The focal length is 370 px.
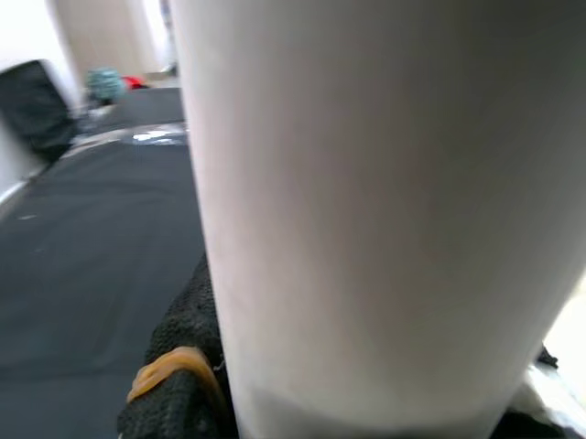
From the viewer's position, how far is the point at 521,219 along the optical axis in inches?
1.73

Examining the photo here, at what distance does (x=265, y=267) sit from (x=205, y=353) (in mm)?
22

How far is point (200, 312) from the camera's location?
6.4 centimetres

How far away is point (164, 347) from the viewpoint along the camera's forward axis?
0.062 m

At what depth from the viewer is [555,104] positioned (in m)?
0.038

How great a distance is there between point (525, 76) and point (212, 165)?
37 mm

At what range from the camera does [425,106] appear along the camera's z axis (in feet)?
0.127

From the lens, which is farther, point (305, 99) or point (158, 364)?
point (158, 364)

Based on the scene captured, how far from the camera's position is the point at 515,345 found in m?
0.056

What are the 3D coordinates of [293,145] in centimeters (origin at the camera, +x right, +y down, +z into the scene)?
(0.0, -0.8, 4.3)

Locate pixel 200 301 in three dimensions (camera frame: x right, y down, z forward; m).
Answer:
(-0.017, 0.015, 0.065)

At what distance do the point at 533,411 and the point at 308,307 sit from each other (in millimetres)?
44

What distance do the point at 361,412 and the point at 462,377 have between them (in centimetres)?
1.7

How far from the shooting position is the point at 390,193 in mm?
43

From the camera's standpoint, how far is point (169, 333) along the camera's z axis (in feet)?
0.204

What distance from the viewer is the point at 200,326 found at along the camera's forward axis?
2.47 inches

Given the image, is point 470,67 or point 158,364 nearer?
point 470,67

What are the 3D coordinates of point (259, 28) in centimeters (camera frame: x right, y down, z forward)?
(-0.4, -2.0, 3.9)
